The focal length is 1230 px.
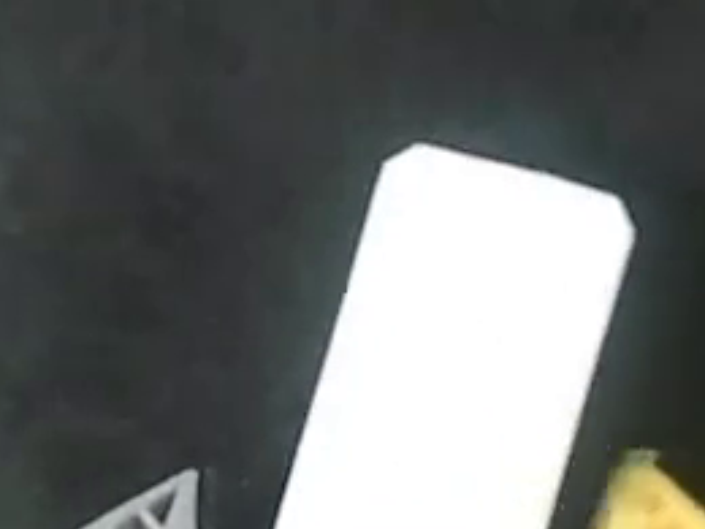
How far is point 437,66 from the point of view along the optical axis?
13.0cm

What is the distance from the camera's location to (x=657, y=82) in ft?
0.421

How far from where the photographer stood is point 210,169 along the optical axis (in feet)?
0.431

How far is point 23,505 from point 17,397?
12mm

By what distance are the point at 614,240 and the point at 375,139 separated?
3.6cm

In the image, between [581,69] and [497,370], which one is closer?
[497,370]

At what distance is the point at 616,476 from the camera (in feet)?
0.410

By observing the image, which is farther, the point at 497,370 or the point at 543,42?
the point at 543,42

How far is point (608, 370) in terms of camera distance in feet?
0.416

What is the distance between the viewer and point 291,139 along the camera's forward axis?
13.1 cm

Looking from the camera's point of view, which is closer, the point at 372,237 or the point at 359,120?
the point at 372,237

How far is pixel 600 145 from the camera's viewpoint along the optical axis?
5.05 inches

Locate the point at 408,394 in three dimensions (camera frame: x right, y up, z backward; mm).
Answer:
(5, -11, -101)

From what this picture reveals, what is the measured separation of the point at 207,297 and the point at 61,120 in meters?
0.025

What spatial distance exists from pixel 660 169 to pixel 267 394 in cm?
4.6

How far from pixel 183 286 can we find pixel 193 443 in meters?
0.017

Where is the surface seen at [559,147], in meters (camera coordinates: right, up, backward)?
(0.021, 0.012, -0.129)

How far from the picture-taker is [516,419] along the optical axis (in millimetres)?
100

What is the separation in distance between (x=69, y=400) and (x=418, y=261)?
4.9 cm

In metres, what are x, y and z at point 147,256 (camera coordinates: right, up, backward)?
(-0.022, 0.001, -0.131)

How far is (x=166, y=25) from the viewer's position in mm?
133
